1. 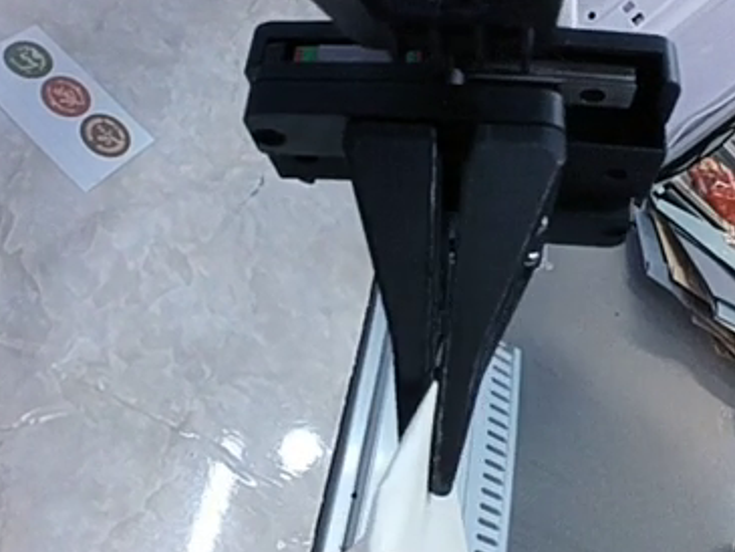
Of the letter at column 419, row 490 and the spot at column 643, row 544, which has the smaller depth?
letter at column 419, row 490
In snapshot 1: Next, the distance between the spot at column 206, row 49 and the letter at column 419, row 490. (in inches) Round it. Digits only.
17
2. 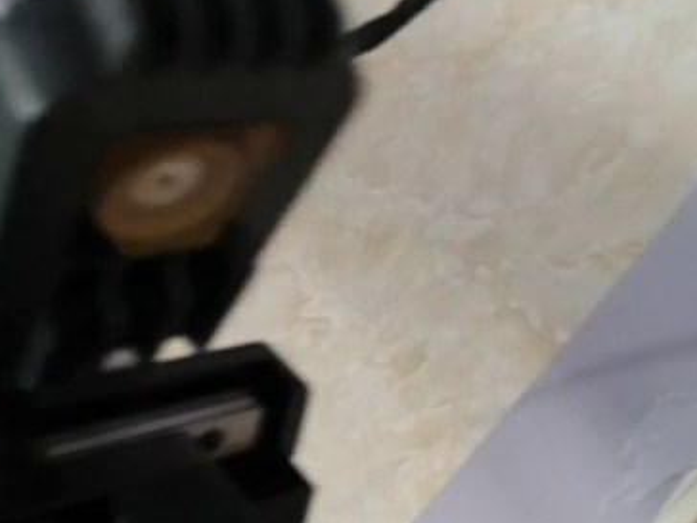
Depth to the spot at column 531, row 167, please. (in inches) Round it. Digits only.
16
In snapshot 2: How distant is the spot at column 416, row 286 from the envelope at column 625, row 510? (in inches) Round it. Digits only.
6
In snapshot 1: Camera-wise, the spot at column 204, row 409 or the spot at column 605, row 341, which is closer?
spot at column 204, row 409
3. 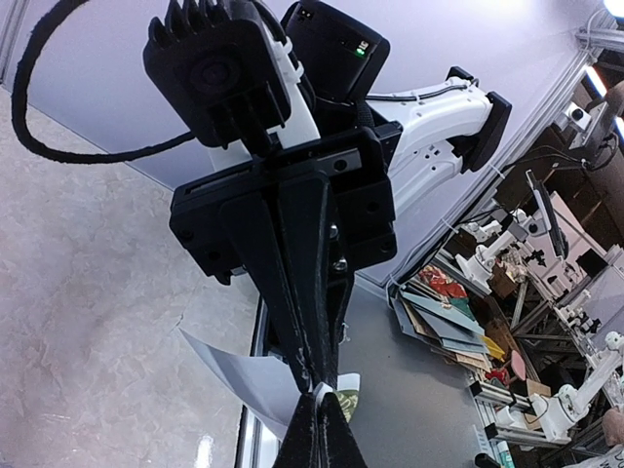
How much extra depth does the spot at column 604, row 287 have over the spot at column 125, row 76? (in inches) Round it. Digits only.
79
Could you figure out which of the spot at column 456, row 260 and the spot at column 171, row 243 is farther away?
spot at column 456, row 260
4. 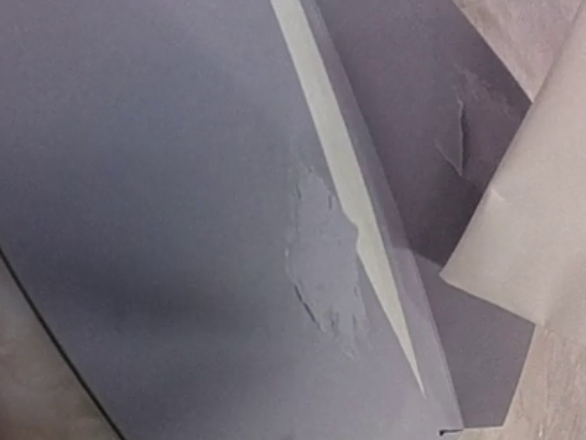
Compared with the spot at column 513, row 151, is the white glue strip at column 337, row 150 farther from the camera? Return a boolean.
True
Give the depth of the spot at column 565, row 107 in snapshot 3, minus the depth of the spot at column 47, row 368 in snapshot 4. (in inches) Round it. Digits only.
18
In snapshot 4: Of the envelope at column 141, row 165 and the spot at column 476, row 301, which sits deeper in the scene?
spot at column 476, row 301
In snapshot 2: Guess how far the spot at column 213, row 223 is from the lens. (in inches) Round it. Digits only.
4
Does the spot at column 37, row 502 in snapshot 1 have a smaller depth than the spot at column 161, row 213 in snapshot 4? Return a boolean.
False
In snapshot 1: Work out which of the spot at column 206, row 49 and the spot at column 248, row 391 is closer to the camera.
spot at column 248, row 391
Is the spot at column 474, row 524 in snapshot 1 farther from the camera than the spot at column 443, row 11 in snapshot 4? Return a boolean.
True
